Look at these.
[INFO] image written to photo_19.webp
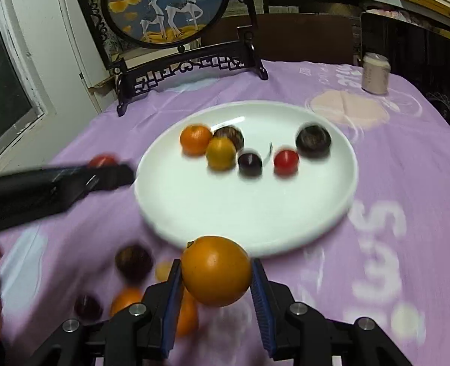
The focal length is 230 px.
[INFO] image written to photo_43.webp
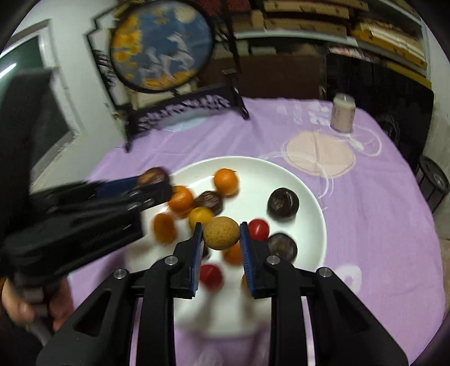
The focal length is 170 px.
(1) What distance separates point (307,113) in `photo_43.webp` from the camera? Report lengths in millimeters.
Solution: About 445 mm
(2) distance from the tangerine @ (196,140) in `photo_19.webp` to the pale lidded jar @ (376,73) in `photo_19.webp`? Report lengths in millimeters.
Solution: About 418 mm
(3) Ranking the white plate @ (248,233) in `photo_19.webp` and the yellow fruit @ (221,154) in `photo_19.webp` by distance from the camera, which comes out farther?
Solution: The yellow fruit
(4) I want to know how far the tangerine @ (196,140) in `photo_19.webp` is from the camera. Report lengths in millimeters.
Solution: About 295 mm
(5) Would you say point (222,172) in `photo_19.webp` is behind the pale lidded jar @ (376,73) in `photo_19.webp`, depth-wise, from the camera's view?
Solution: No
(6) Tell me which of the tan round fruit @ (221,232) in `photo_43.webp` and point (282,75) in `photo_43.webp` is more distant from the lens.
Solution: Point (282,75) in `photo_43.webp`
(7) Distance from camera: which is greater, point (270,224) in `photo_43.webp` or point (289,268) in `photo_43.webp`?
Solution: Point (270,224) in `photo_43.webp`
